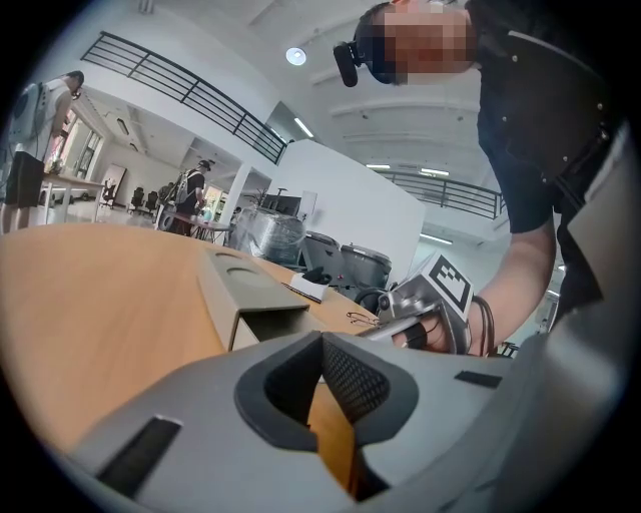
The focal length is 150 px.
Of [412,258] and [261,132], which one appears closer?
[412,258]

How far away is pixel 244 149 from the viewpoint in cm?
391.4

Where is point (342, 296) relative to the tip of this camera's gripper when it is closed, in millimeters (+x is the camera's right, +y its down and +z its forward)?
(106, 178, 662)

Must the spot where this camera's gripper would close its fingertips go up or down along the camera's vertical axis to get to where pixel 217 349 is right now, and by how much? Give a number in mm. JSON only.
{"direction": "down", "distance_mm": 89}

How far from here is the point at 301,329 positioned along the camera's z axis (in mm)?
274

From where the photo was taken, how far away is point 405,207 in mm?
2600

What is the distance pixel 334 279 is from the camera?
3.775 feet

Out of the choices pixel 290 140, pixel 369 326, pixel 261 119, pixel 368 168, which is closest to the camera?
pixel 369 326

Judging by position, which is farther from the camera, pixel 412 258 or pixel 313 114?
pixel 313 114

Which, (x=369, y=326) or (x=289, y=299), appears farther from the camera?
(x=369, y=326)

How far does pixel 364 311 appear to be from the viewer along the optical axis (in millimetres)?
651

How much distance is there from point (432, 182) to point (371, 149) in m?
4.389

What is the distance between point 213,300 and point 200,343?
0.259ft

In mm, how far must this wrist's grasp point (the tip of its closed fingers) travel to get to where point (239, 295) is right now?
157

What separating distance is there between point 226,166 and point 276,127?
3779mm

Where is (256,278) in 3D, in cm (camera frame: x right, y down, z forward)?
(-13.6, 5.5, 30.7)

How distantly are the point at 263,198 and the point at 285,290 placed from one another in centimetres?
464.7

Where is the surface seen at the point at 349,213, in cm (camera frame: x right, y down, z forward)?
(62.7, -84.3, 321.2)

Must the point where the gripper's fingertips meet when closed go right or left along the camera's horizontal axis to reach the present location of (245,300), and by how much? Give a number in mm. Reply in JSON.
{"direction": "left", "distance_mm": 114}

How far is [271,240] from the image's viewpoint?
4.839 ft

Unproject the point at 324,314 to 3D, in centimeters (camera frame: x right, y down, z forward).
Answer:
(1.2, 20.1, 46.8)

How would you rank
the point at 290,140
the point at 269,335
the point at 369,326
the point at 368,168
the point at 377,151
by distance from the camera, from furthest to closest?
1. the point at 377,151
2. the point at 290,140
3. the point at 368,168
4. the point at 369,326
5. the point at 269,335

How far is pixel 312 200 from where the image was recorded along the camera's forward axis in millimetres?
3145

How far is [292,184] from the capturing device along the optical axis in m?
4.294

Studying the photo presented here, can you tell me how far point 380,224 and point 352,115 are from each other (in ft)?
20.200

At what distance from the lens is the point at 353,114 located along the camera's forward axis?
526.1 centimetres

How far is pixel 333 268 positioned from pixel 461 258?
226.60 inches
